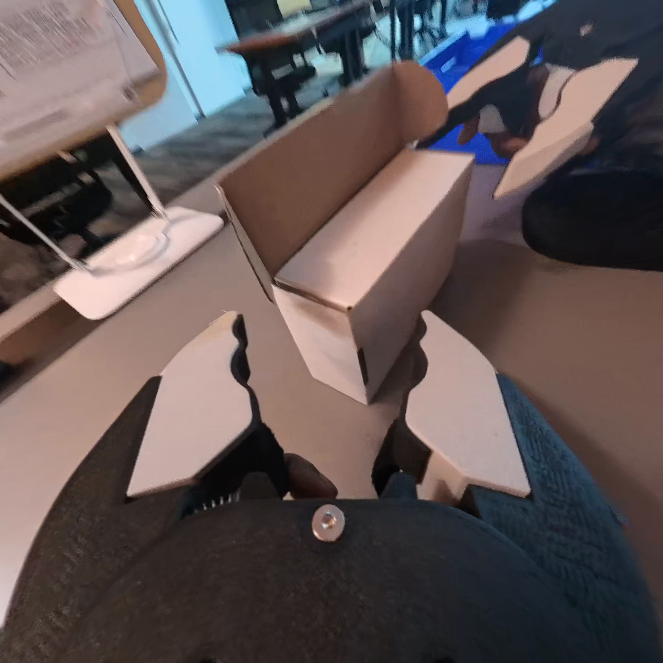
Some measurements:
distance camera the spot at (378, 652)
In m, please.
0.037 m

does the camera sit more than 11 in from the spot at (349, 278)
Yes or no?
No

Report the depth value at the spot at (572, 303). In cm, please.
22.0 cm

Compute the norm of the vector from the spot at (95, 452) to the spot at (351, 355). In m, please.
0.114 m

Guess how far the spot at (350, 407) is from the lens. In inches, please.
8.1 in

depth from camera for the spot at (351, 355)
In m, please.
0.156 m

